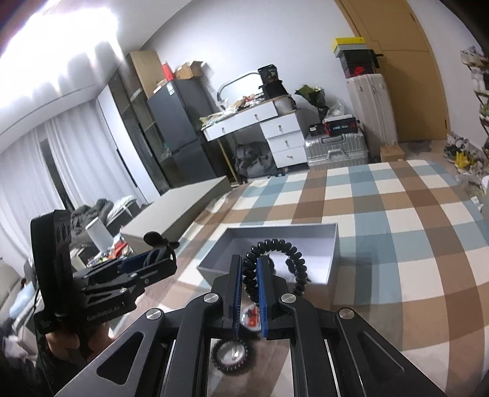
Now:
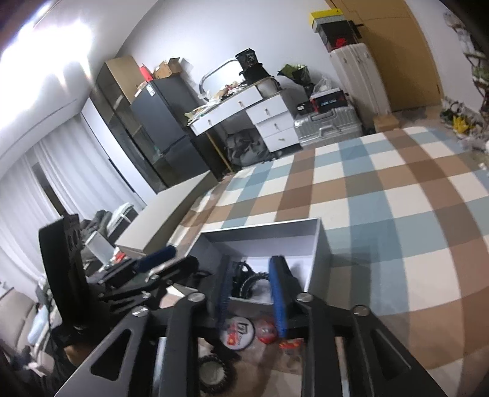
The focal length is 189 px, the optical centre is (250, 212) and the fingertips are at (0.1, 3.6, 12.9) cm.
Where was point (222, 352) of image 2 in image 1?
[243, 333]
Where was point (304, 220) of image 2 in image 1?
[324, 225]
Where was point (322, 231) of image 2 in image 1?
[337, 236]
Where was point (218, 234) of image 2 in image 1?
[243, 231]
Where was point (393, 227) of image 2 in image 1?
[391, 239]
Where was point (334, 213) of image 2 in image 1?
[343, 225]
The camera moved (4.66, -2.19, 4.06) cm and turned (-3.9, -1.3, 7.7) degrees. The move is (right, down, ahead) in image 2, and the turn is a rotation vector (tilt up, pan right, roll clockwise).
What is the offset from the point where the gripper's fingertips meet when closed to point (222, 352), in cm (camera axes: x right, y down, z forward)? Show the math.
In image 1: (243, 333)
Lens distortion: too large to triangulate
Depth by eye ≈ 16.6 cm
Right of the camera ≈ -3.1 cm
Down from the camera ≈ 15.7 cm
Offset = (right, down, depth) − fingertips = (-3.1, 15.7, 16.6) − (0.1, 3.6, 12.9) = (-3.2, 12.1, 3.7) cm
Between the fingers? no
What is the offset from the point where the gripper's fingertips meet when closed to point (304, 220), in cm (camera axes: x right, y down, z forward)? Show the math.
In image 1: (324, 225)
Lens distortion: too large to triangulate
Depth by eye ≈ 19.2 cm
Right of the camera ≈ 5.7 cm
Down from the camera ≈ 0.9 cm
Offset = (right, down, depth) − fingertips = (5.7, 0.9, 19.2) − (0.1, 3.6, 12.9) = (5.6, -2.7, 6.3) cm
Between the fingers? no
